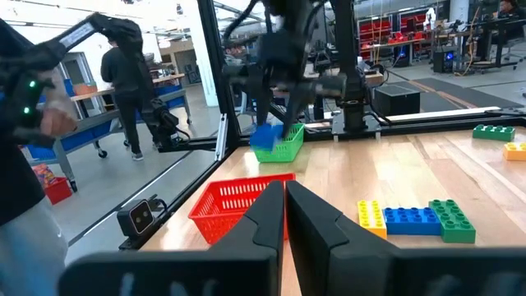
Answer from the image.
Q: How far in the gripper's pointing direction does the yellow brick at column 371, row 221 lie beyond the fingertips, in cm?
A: 19.6 cm
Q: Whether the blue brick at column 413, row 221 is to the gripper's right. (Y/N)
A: Y
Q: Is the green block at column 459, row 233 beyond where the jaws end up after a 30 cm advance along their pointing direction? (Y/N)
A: N
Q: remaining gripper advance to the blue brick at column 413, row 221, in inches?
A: 7.4 in
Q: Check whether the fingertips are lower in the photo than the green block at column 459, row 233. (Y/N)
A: N
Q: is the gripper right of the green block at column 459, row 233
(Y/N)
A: N
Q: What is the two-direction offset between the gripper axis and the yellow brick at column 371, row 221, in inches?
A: right: 5.3 in and down: 6.3 in
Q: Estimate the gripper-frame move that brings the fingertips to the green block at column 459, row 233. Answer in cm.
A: right: 22.3 cm, down: 15.0 cm and forward: 16.1 cm
